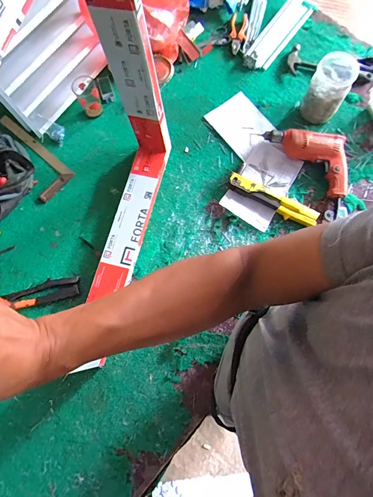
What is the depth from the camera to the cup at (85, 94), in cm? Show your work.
Edge pixels: (77, 77), (100, 115)
Real size across the line of sight ≈ 12.5 cm
Size in the image = √((100 - 77)² + (115 - 77)²) = 44 px
Focal length ≈ 310 px
Depth = focal length · real size / size in the image = 310 · 12.5 / 44 = 88.1 cm
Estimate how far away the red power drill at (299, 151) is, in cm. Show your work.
Edge pixels: (270, 130), (344, 197)
Real size across the line of sight ≈ 26.5 cm
Size in the image = √((344 - 270)² + (197 - 130)²) = 100 px
Depth = focal length · real size / size in the image = 310 · 26.5 / 100 = 82.2 cm
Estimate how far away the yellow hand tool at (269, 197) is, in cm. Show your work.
Edge pixels: (229, 177), (316, 224)
Real size across the line of sight ≈ 25.9 cm
Size in the image = √((316 - 229)² + (224 - 177)²) = 99 px
Depth = focal length · real size / size in the image = 310 · 25.9 / 99 = 81.1 cm
